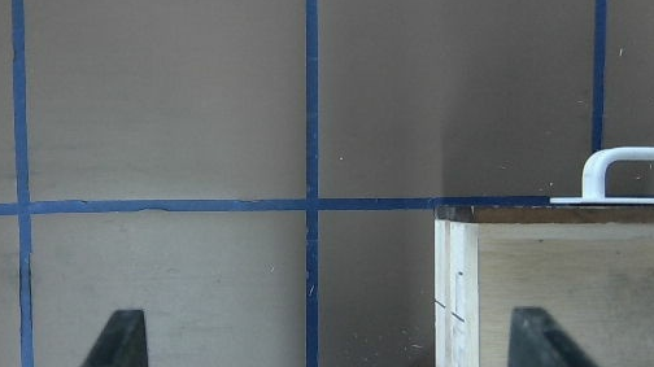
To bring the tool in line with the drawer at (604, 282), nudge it right.
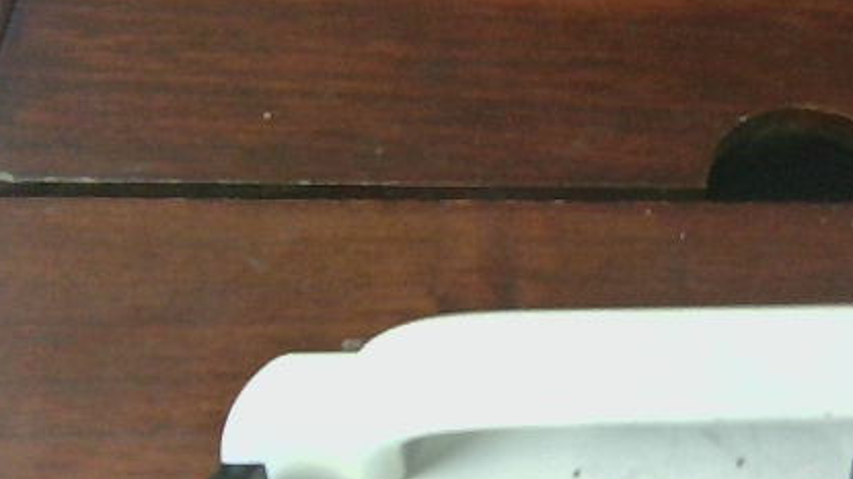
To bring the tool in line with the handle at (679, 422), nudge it right.
